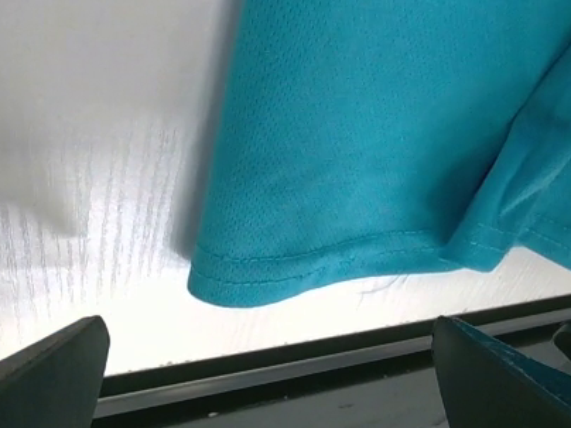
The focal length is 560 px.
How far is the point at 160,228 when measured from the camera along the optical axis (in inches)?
6.37

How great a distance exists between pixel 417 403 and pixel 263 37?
24.4cm

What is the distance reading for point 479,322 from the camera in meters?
0.291

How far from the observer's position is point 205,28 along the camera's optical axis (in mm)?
133

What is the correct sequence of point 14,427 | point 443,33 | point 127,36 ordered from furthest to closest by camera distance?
1. point 443,33
2. point 127,36
3. point 14,427

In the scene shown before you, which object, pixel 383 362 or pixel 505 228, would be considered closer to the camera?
pixel 505 228

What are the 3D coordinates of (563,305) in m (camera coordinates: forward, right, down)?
(0.321, 0.160, 0.053)

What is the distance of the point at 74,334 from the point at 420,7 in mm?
117

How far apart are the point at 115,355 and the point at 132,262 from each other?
4.3 centimetres

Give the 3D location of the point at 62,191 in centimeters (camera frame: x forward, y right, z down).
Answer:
(14.2, -5.8, -0.6)

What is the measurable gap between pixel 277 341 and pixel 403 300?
0.060 metres

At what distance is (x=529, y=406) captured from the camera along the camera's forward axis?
9.2 centimetres

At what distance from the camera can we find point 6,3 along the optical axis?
112 mm

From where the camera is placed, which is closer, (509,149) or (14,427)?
(14,427)

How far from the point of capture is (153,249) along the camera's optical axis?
16.6cm

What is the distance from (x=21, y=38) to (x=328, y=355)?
0.592 ft

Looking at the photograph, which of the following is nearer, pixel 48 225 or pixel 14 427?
pixel 14 427

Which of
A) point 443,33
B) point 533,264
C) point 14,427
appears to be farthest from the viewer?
point 533,264

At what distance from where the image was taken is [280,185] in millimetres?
158

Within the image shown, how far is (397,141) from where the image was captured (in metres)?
0.172

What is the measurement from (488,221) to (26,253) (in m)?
0.144

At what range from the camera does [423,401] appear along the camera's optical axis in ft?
1.025

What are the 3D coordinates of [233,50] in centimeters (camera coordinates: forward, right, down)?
(13.8, -1.3, -3.9)
